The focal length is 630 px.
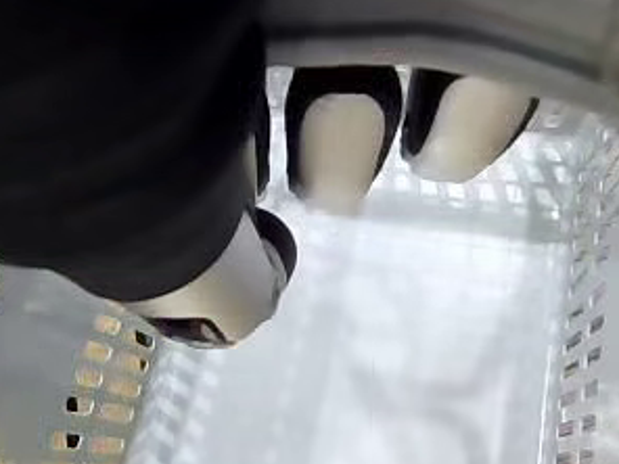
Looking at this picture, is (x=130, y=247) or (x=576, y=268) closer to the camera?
(x=130, y=247)

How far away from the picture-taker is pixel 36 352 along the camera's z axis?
25.6 centimetres

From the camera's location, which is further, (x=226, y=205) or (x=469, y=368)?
(x=469, y=368)

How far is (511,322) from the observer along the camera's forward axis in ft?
1.089

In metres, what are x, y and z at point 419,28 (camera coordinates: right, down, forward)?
(0.012, -0.022, 0.070)

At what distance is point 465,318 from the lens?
1.105 feet

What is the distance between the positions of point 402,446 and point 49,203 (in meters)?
0.291

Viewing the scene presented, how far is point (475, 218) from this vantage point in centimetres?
35.1

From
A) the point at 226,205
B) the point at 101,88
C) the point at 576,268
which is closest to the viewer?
the point at 101,88

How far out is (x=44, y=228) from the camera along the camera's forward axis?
2.63 inches

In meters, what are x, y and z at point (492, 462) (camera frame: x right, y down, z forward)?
(0.083, 0.107, 0.314)

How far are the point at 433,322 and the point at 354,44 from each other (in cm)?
28.1

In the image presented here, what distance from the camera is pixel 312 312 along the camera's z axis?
350 mm

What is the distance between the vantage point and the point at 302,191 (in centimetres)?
10.5

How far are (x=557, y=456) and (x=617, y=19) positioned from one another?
0.266 m

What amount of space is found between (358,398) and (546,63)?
282mm

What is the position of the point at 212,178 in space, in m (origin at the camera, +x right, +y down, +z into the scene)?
(-0.011, -0.006, 0.071)

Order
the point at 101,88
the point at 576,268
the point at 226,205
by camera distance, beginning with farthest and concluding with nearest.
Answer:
1. the point at 576,268
2. the point at 226,205
3. the point at 101,88

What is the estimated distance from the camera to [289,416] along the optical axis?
13.23 inches

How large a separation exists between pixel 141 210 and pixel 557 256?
30.3 cm

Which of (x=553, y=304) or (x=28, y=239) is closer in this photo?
(x=28, y=239)

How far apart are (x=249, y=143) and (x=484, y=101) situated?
3.3 cm

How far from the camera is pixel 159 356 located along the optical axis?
35.5 cm
